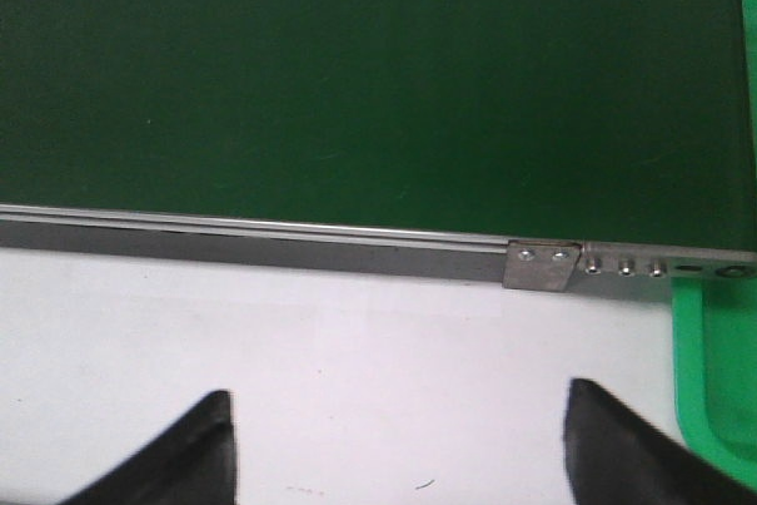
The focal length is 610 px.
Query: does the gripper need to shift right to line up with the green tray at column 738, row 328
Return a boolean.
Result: True
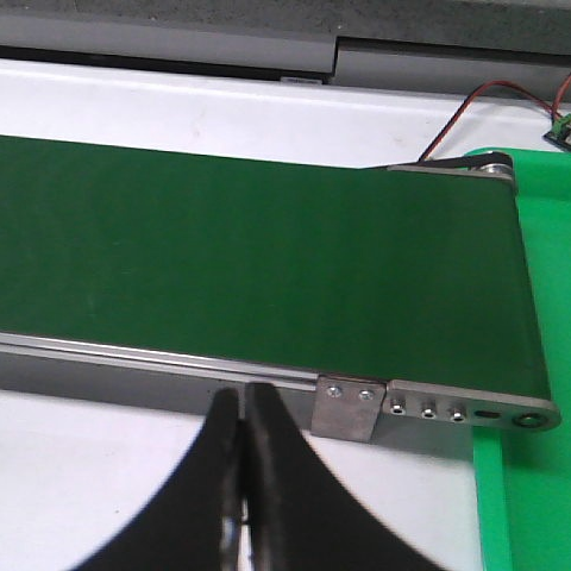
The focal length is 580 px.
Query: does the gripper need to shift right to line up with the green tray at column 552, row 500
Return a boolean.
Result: True
